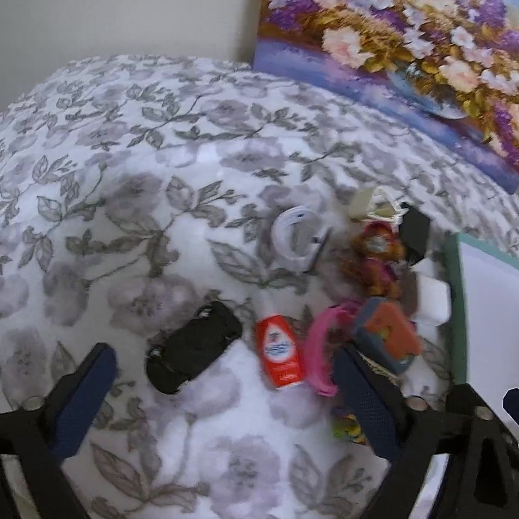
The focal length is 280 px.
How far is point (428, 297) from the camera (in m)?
0.192
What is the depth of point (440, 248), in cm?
24.5
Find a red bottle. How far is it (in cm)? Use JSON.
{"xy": [278, 349], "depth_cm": 18.3}
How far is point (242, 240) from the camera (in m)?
0.242
